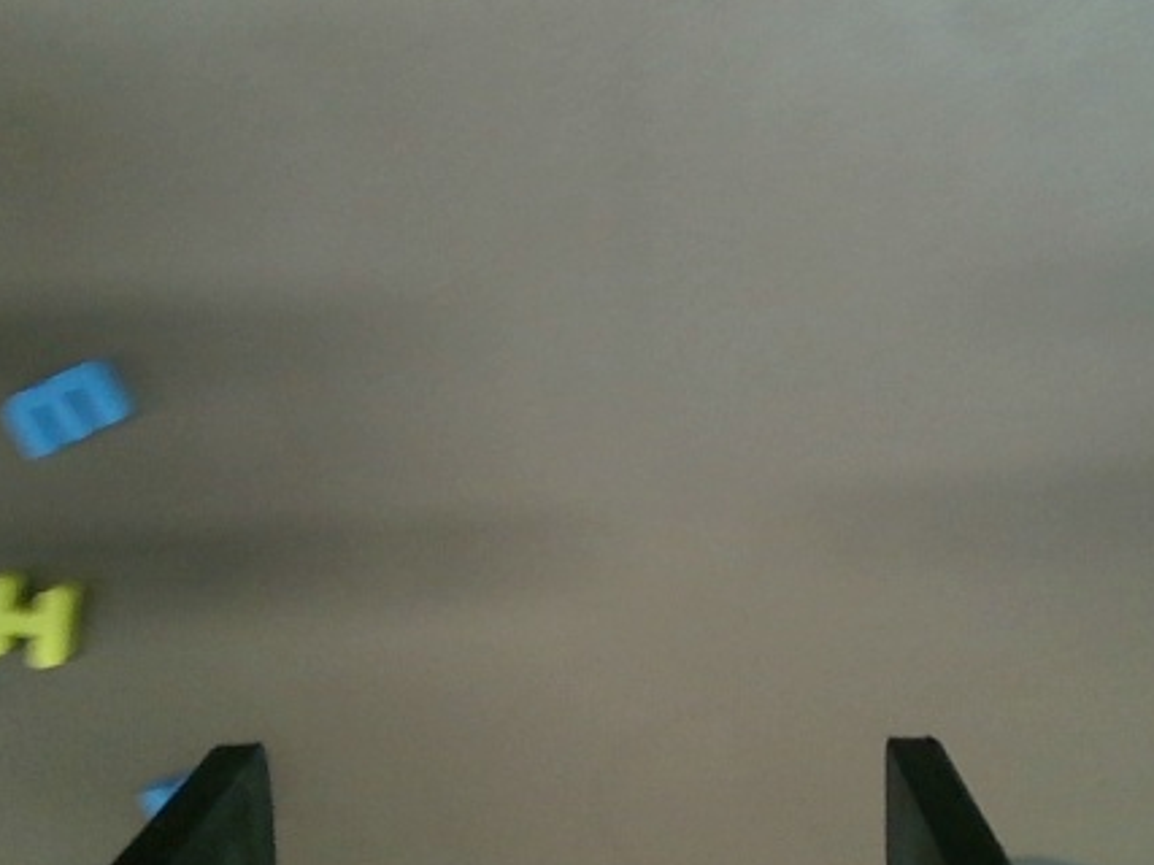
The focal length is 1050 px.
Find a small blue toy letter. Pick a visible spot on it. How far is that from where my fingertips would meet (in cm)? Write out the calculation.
Where the fingertips would meet: at (580, 755), depth ≈ 16.4 cm
Small blue toy letter: at (77, 404), depth ≈ 36.5 cm
Ahead = object depth - fingertip depth = 36.5 - 16.4 = 20.1 cm
Right of the fingertips ≈ -19.0 cm
Down from the fingertips ≈ -4.9 cm
Distance = sqrt(ahead^2 + right^2 + down^2) = sqrt(20.1^2 + (-19.0)^2 + (-4.9)^2) = 28.1 cm
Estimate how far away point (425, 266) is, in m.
0.369
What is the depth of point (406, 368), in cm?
37.7
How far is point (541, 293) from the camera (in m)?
0.374
